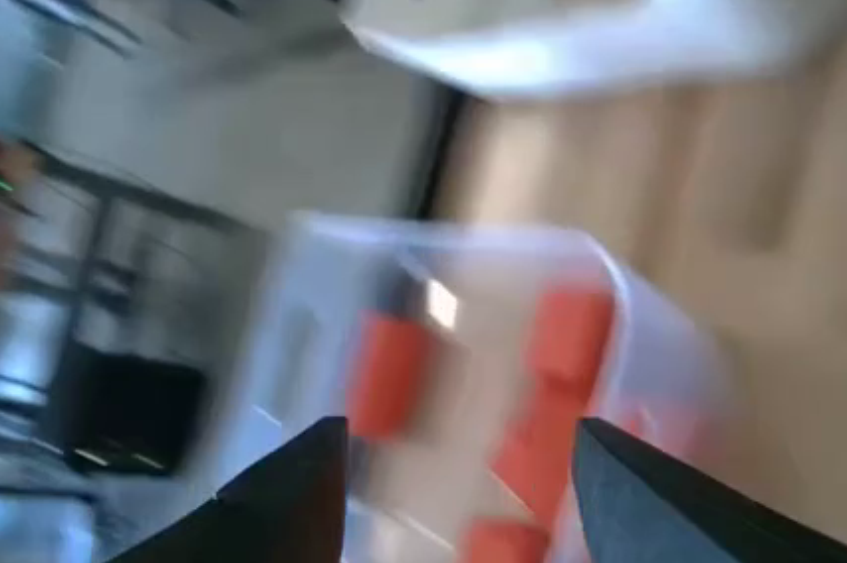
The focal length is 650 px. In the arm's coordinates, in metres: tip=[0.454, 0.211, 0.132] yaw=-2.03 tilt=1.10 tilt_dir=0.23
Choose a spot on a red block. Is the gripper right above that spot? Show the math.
Red block: pixel (508, 544)
Where the gripper would land: (806, 517)
Error right in the image: about -0.087 m
Error up in the image: about -0.003 m
Image right, in the arm's axes = (cos(yaw), sin(yaw)) = (cos(-2.03), sin(-2.03)) = (-0.443, -0.896)
Image up, in the arm's axes = (-sin(yaw), cos(yaw)) = (0.896, -0.443)
Move = error right * image right + error up * image up = -0.087 * (-0.443, -0.896) + (-0.003) * (0.896, -0.443) = (0.036, 0.079) m
Target = tip + move = (0.454, 0.211) + (0.036, 0.079) = (0.490, 0.290) m
Distance to move = sqrt(0.036^2 + 0.079^2) = 0.087 m
Lined up (within 0.02 m)? 0.087 >= 0.02, so no
